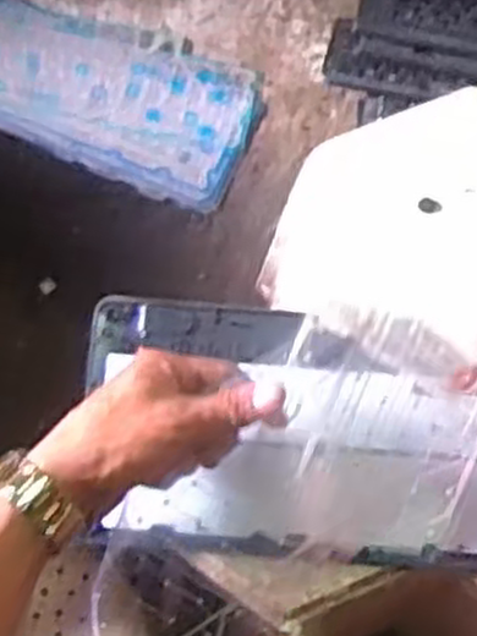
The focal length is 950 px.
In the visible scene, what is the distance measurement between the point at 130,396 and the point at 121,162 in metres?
0.445

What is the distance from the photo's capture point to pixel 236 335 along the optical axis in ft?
2.066

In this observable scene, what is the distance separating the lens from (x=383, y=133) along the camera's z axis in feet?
2.235

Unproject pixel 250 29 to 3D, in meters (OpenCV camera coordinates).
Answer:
(0.013, -0.283, 0.960)

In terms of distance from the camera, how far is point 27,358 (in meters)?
0.880

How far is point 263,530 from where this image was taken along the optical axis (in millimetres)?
586

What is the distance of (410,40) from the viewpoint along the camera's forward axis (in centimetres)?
87.1

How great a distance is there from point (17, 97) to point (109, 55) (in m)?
0.097

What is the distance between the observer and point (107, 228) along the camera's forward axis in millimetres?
894

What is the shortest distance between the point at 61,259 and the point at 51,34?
0.733 ft

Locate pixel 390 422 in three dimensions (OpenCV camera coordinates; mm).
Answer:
(84, 58, 518)

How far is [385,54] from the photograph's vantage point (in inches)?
34.11

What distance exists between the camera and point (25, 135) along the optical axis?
91.4 centimetres

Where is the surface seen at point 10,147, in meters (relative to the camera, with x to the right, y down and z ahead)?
(-0.211, -0.157, 0.906)

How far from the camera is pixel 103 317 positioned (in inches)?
24.55

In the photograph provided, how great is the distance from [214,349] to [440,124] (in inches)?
9.09
